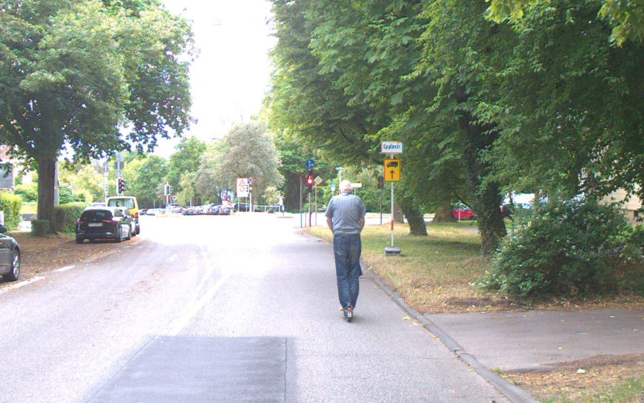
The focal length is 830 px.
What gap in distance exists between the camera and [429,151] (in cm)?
2343

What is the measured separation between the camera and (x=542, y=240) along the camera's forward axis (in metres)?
12.3

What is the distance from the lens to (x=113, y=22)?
2113 centimetres

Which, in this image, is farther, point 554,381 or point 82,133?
point 82,133

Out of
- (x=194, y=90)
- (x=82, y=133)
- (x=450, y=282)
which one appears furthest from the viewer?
(x=194, y=90)

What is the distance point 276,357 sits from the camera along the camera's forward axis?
8597 mm

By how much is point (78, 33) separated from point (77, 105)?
2739 mm

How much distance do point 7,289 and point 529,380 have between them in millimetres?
10789

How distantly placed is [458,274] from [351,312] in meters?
5.13

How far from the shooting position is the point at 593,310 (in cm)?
1173

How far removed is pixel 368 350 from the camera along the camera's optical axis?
362 inches

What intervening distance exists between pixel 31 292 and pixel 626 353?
10.6 metres

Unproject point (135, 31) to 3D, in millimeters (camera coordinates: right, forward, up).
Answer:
(-5157, 22882, 4474)

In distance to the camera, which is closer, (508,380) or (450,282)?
(508,380)

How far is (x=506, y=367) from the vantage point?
8208 mm

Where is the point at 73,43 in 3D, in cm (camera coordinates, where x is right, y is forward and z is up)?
(-646, 2150, 392)

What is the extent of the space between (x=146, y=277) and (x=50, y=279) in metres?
1.99

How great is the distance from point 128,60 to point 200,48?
37.7 ft

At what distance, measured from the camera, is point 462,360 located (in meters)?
8.72

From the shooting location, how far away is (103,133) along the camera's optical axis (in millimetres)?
25295

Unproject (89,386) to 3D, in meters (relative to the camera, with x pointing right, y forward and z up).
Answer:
(-2.03, 7.18, -1.53)

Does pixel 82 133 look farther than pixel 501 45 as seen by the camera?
Yes

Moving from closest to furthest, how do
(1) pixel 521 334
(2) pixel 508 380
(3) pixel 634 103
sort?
(2) pixel 508 380, (1) pixel 521 334, (3) pixel 634 103
